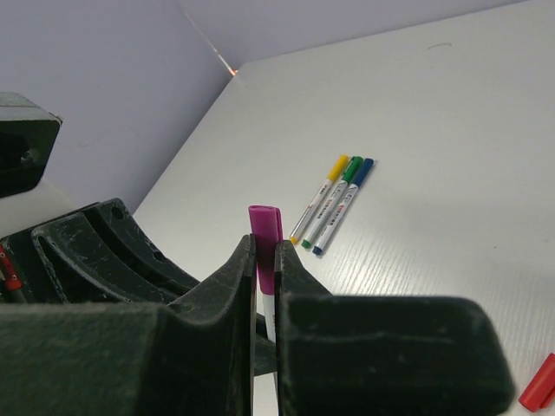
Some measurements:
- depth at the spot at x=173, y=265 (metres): 0.18
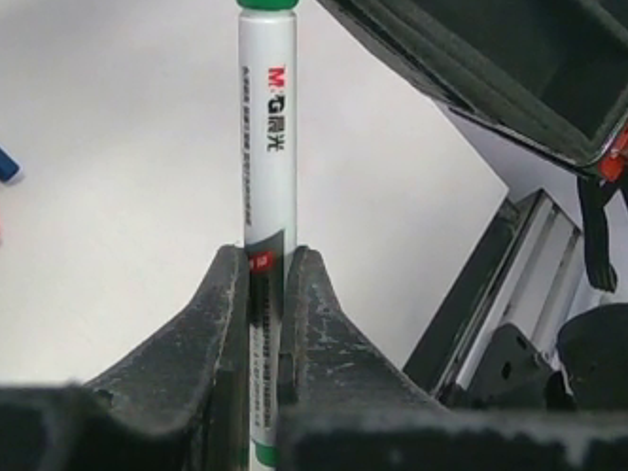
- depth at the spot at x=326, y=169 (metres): 0.51
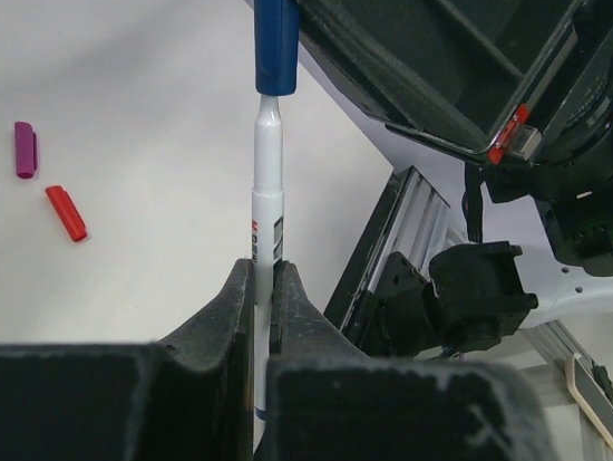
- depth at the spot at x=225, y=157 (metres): 0.43
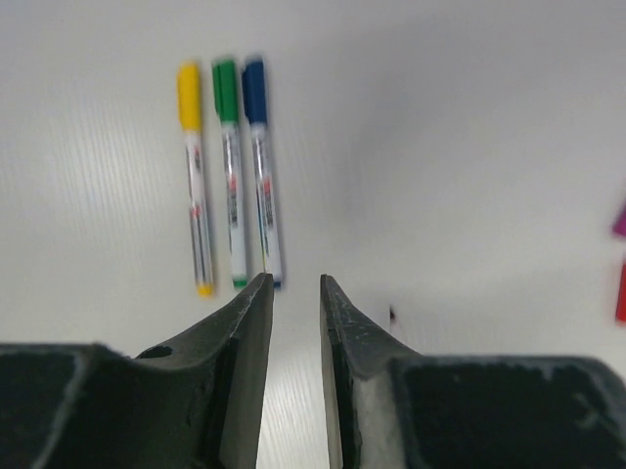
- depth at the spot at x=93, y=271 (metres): 0.24
